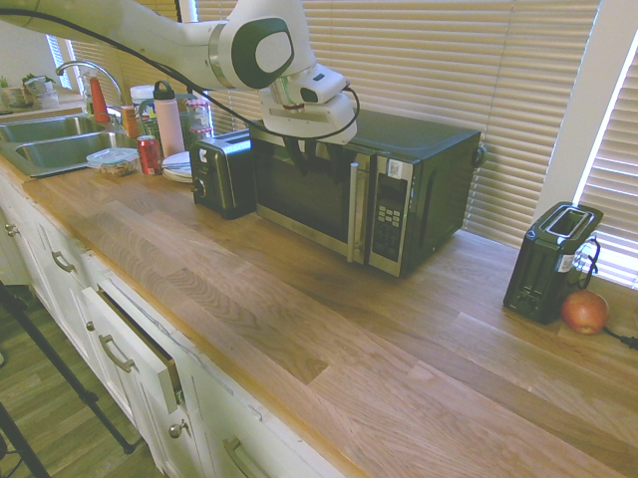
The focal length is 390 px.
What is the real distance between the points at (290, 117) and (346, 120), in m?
0.12
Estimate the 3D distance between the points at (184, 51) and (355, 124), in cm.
27.7
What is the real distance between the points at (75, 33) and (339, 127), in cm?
36.7
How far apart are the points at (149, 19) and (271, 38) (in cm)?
16.0
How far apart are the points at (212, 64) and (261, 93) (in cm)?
19.4
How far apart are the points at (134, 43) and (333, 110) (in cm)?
28.5
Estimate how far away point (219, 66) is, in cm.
53.2
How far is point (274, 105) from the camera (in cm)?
70.2
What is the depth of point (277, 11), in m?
0.54
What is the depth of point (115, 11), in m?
0.38
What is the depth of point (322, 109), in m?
0.62
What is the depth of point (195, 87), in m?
0.61
